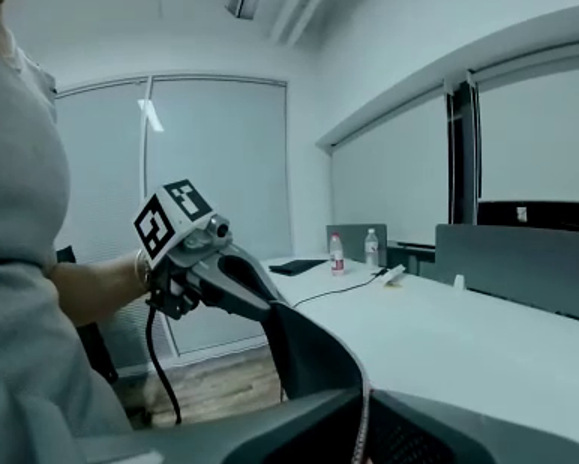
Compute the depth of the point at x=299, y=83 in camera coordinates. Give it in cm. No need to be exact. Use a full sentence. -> The range from the camera to the point at x=299, y=83 is 201 cm.
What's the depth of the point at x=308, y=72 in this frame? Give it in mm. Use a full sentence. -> Seen from the camera, the point at x=308, y=72 lies at a depth of 2026 mm.
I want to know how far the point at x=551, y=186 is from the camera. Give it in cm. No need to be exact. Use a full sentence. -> From the lens, the point at x=551, y=186 is about 47 cm away.
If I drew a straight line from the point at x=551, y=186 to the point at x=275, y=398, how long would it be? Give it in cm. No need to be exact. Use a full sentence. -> The Euclidean distance from the point at x=551, y=186 to the point at x=275, y=398 measures 174 cm.
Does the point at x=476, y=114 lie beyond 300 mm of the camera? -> yes
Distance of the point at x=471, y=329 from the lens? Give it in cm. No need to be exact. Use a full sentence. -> Relative to the camera, the point at x=471, y=329 sits at a depth of 38 cm.
